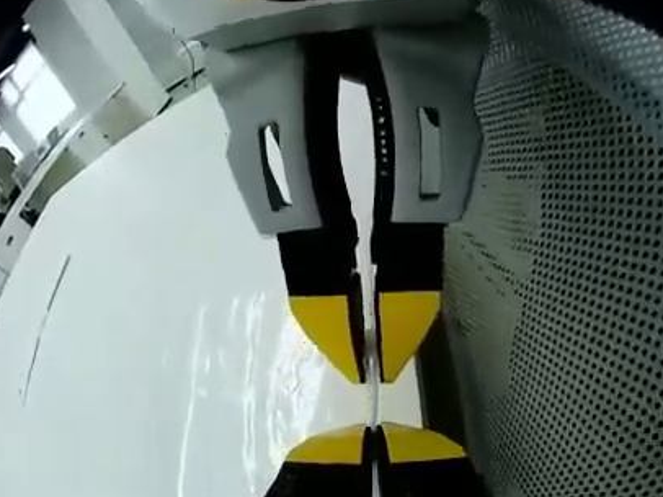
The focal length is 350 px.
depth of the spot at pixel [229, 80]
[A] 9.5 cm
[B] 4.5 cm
[A]
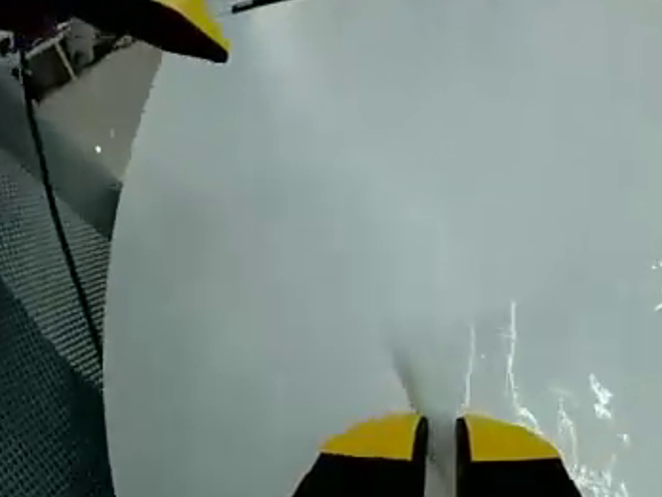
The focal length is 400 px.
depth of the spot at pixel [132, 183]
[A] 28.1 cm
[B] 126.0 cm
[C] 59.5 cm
[A]
